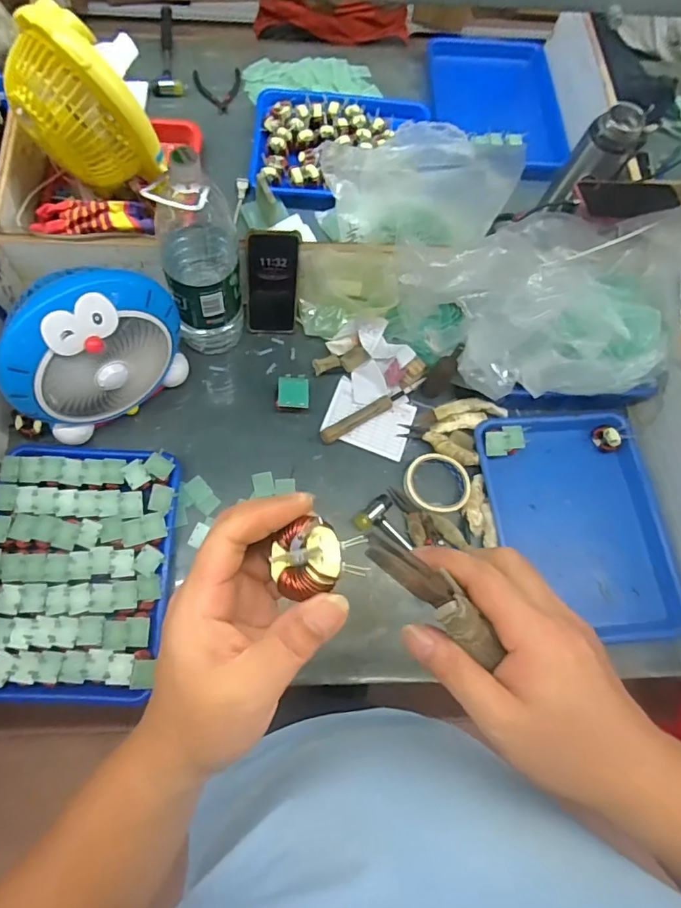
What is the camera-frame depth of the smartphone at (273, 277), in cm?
78.3
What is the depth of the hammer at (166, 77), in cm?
101.6
